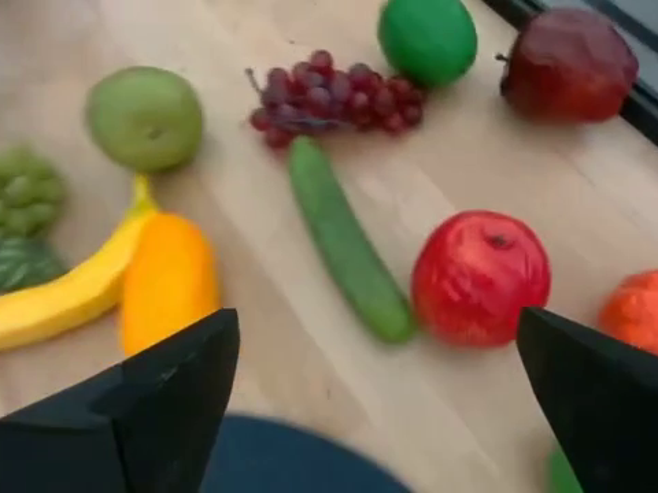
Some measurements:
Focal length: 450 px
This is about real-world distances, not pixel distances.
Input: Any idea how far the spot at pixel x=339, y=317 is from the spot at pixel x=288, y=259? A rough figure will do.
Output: approx. 56 mm
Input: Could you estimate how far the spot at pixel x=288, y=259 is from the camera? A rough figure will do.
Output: approx. 320 mm
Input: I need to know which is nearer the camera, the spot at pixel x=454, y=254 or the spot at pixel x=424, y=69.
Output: the spot at pixel x=454, y=254
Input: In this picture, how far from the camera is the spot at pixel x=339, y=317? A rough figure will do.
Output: approx. 301 mm
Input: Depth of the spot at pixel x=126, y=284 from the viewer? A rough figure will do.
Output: approx. 277 mm
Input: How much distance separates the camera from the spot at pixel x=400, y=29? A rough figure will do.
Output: approx. 330 mm
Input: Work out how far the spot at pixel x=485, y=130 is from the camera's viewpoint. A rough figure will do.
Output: approx. 349 mm
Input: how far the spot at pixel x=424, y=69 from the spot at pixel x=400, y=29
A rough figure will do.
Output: approx. 34 mm
